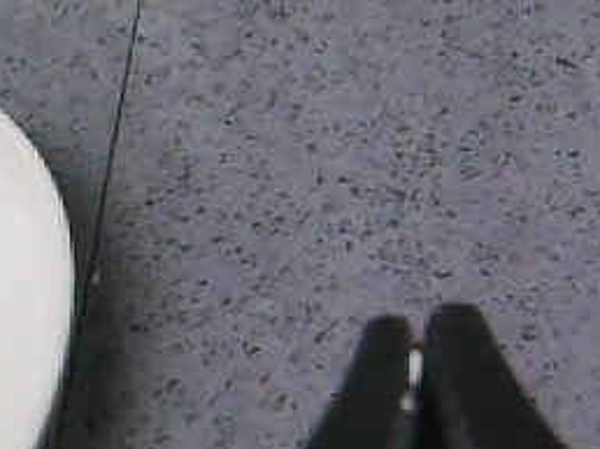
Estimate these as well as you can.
**Question:** Along the viewing direction, how far away is the point at (101,412)?
**Answer:** 265 millimeters

**Question:** For the point at (461,3) and the point at (22,140), whose distance to the camera is larger?
**Answer:** The point at (461,3)

**Question:** If you stretched a string from the point at (101,412) straight to the point at (343,354), how long would it be?
**Answer:** 54 millimeters

**Question:** Let me know the depth of the point at (343,354).
**Answer:** 263 millimeters

**Question:** What's the 3D distance the point at (122,329) to the point at (3,140)?
**Answer:** 53 millimeters

**Question:** If I'm looking through this camera, how far away is the point at (122,329)?
**Answer:** 277 millimeters

**Question:** What's the distance from my viewpoint to the point at (163,152)?
**Answer:** 310 millimeters

